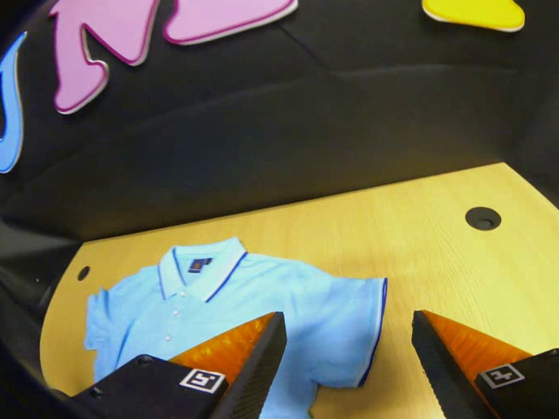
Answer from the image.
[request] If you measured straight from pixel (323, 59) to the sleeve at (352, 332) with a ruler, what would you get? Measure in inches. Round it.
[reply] 14
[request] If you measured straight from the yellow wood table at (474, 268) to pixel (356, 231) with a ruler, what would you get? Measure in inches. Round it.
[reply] 7
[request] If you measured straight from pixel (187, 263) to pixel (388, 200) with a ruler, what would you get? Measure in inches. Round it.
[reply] 15
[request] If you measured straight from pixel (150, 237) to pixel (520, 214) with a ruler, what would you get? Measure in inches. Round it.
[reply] 28
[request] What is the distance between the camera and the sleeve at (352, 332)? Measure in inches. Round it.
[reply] 9
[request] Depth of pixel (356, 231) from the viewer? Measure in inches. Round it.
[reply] 15
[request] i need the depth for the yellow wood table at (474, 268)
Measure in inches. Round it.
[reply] 9
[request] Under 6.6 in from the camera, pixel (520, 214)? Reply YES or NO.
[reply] NO
